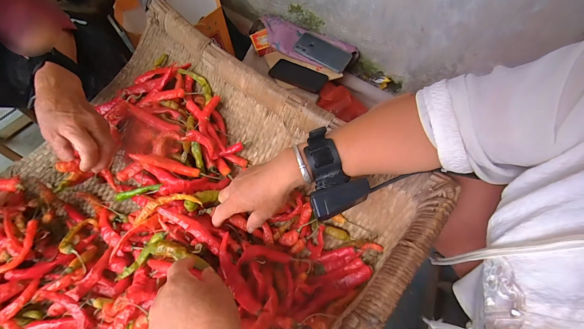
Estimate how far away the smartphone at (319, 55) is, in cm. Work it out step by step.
Opposite edges: (298, 40), (347, 65)
Physical size parallel to the image plane ≈ 16.3 cm
Apparent size = sqrt((347 - 298)^2 + (65 - 40)^2) = 55 px
Focal length ≈ 270 px
Distance = focal length * physical size / apparent size = 270 * 16.3 / 55 = 80.0 cm
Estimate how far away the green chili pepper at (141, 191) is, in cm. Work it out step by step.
Opposite edges: (114, 198), (161, 186)
Physical size parallel to the image plane ≈ 7.5 cm
Apparent size = sqrt((161 - 114)^2 + (198 - 186)^2) = 49 px
Distance = focal length * physical size / apparent size = 270 * 7.5 / 49 = 41.3 cm
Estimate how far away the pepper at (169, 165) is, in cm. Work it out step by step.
Opposite edges: (129, 154), (201, 173)
Physical size parallel to the image plane ≈ 11.3 cm
Apparent size = sqrt((201 - 129)^2 + (173 - 154)^2) = 74 px
Distance = focal length * physical size / apparent size = 270 * 11.3 / 74 = 41.2 cm
